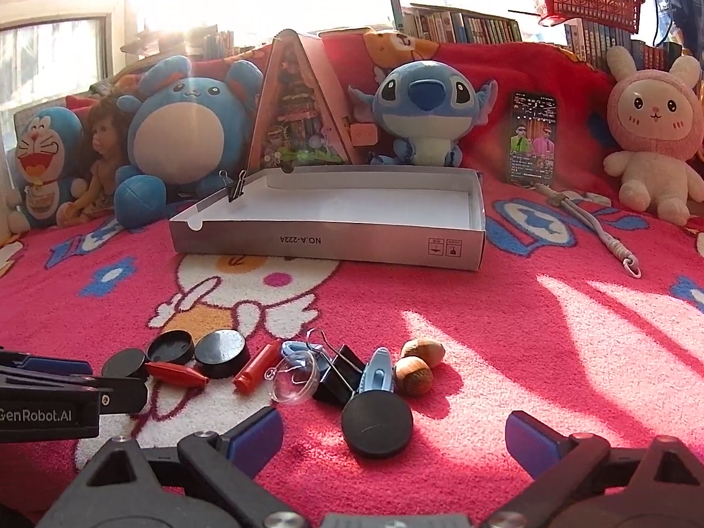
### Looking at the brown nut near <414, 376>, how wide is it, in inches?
0.8

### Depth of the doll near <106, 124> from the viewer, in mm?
430

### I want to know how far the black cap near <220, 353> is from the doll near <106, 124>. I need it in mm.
554

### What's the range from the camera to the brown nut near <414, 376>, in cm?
19.3

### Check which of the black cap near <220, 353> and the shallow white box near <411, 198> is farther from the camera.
shallow white box

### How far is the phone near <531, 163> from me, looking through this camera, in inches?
21.2

